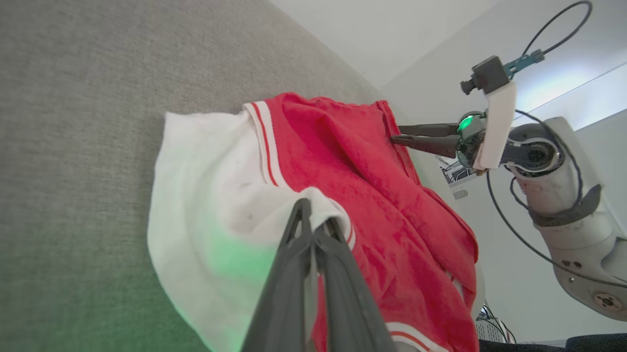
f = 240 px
Give me the range from the camera to the surface at [567, 269]. Roughly is fine. -> Approximately 29 cm.
please estimate depth for the surface at [400, 60]
Roughly is fine. -> Approximately 70 cm.
delta depth the surface at [454, 28] vs the surface at [263, 57]? Roughly is fine. -> Approximately 42 cm.
Looking from the camera, how much further away is the surface at [363, 190] than the surface at [131, 214]? Roughly is fine. -> Approximately 12 cm.
What's the z-distance of the surface at [96, 89] from the camera? Roughly is fine. -> Approximately 11 cm.
Quick check: how far is the surface at [567, 269] from the surface at [454, 28]? Roughly is fine. -> Approximately 61 cm.
